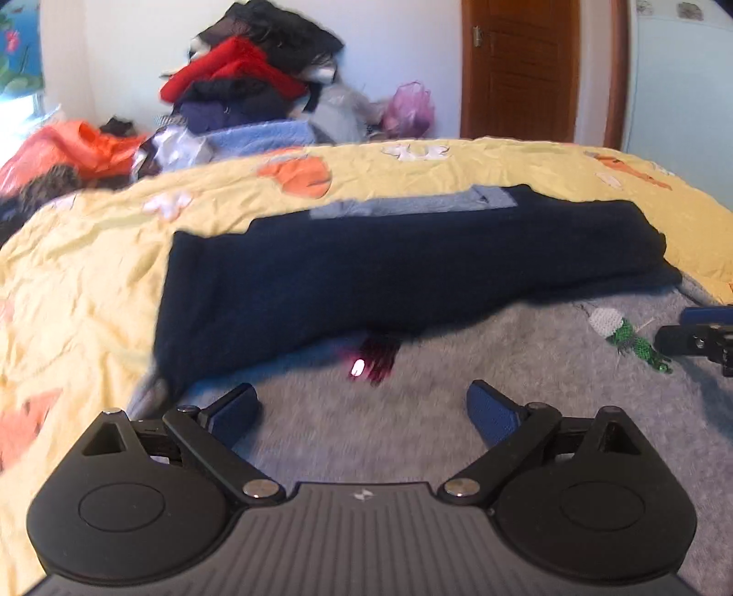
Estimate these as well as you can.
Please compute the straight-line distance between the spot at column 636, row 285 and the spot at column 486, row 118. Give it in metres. Approximately 2.304 m.
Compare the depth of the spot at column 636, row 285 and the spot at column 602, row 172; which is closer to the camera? The spot at column 636, row 285.
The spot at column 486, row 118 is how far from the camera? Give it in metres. Approximately 2.011 m.
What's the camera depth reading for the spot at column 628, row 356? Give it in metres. Approximately 0.152 m.
